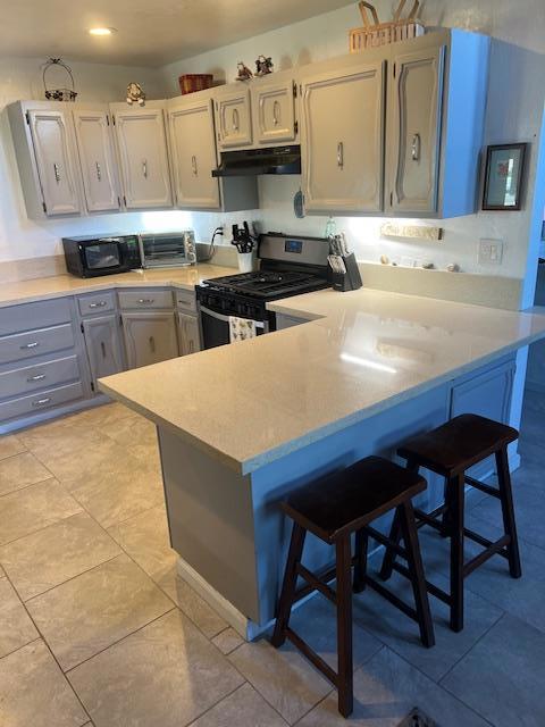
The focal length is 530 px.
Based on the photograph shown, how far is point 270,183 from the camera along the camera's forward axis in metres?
3.76

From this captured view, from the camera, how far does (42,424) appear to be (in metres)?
3.77

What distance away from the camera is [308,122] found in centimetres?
288

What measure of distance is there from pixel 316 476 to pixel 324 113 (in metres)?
1.93

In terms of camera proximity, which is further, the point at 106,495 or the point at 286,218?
the point at 286,218

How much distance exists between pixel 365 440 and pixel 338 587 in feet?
1.98

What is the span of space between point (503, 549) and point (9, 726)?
1850 mm

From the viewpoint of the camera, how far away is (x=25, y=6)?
8.72 ft

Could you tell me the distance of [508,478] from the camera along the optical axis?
207 centimetres

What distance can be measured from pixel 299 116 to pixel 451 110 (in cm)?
92

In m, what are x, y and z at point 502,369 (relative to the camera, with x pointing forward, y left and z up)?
(2.58, -1.11, -0.03)

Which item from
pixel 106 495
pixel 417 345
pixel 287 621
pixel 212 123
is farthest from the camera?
pixel 212 123

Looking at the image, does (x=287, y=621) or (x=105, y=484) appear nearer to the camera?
(x=287, y=621)

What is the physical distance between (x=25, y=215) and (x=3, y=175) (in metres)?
0.30

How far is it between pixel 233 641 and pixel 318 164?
2333 millimetres

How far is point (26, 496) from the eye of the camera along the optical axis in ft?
9.52

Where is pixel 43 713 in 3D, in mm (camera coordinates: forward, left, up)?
(1685, 723, -1108)

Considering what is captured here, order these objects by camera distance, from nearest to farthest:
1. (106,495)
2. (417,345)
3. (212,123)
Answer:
(417,345) < (106,495) < (212,123)

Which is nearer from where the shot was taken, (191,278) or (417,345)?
(417,345)

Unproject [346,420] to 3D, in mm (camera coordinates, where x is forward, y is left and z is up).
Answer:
(1586, -221, -171)

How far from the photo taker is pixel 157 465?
10.4 feet

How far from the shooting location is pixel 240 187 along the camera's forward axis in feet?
12.3

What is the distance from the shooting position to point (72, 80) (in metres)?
3.99
